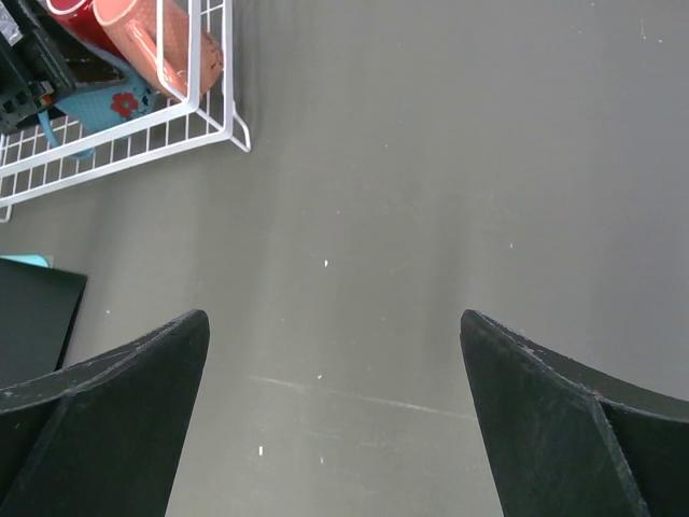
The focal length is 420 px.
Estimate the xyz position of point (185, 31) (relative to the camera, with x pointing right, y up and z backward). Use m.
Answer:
(-0.151, 0.219, -0.398)

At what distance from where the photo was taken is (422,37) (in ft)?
1.401

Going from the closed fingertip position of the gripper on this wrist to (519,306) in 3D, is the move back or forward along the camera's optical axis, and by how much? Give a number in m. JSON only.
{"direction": "forward", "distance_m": 0.195}

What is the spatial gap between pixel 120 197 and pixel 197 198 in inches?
4.74

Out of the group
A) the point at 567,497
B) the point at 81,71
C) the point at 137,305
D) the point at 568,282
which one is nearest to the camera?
the point at 567,497

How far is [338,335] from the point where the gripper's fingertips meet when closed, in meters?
0.247

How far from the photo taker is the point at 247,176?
1.524 ft

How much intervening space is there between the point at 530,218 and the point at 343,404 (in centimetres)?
22.9

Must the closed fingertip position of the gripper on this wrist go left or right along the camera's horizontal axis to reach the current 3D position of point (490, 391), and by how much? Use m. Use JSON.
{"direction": "right", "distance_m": 0.046}

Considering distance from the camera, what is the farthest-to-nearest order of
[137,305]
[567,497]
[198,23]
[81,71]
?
[137,305], [198,23], [81,71], [567,497]

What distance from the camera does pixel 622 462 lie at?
0.065 m

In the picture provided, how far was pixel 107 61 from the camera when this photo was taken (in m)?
0.405

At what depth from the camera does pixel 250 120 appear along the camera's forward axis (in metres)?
0.479

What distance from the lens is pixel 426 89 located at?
1.356 feet

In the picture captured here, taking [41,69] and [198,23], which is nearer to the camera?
[41,69]

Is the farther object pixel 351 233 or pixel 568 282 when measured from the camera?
pixel 351 233

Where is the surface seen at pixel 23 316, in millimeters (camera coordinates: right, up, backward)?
(-407, -68, -528)

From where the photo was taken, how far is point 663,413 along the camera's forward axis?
6.5 centimetres

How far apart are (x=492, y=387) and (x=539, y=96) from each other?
13.47 inches

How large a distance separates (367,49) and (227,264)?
273mm

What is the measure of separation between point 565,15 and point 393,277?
0.943ft

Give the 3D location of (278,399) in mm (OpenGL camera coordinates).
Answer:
(-62, -129, -398)

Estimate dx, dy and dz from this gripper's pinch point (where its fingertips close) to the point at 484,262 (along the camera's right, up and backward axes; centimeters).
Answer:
(12.4, 2.0, -21.2)

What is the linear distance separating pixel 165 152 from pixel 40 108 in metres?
0.119

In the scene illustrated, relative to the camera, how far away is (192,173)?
1.613ft

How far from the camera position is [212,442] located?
41.1 centimetres

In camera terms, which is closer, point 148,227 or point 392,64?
point 392,64
